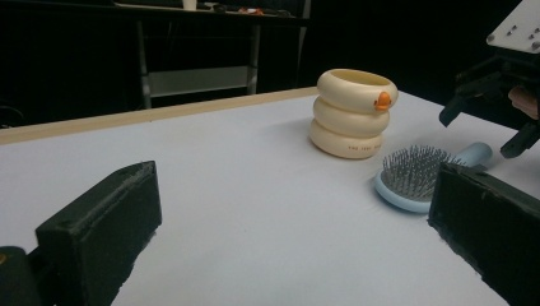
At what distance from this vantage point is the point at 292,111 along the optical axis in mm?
505

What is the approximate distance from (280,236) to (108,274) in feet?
0.621

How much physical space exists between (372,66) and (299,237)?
1544mm

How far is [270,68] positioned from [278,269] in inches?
87.74

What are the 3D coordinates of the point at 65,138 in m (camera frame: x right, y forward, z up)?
(-0.254, 0.341, 0.018)

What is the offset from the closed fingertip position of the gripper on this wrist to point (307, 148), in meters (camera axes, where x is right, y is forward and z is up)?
(0.043, 0.274, 0.014)

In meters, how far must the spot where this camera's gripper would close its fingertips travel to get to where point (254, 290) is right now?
0.122

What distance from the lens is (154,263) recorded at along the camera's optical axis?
20.3 cm

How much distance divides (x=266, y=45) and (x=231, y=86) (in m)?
0.483

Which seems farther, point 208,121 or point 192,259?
point 208,121

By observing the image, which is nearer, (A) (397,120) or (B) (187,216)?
(B) (187,216)

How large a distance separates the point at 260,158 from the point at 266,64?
6.616ft

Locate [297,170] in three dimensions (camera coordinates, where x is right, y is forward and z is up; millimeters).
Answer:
(33, 337, -21)

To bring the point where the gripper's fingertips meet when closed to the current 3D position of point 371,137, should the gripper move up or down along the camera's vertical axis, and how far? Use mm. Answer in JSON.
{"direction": "up", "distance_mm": 28}

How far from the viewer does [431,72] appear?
132.2cm

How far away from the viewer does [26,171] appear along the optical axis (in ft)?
0.908

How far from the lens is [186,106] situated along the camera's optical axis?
523mm

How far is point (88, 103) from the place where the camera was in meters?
1.308

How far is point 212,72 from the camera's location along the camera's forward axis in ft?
5.796

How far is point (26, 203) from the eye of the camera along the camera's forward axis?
0.240 meters

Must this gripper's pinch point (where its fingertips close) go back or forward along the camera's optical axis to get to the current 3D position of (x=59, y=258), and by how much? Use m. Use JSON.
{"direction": "back", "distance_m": 0.060}

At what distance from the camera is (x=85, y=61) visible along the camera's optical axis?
1214mm

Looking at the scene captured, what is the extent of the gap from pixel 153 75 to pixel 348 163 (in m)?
1.496

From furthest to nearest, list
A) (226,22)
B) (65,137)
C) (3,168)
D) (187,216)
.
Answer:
1. (226,22)
2. (65,137)
3. (3,168)
4. (187,216)

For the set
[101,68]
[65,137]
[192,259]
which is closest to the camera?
[192,259]

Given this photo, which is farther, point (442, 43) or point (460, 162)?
point (442, 43)

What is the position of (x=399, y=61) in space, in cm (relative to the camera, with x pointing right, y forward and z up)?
(67.7, 144.2, 47.8)
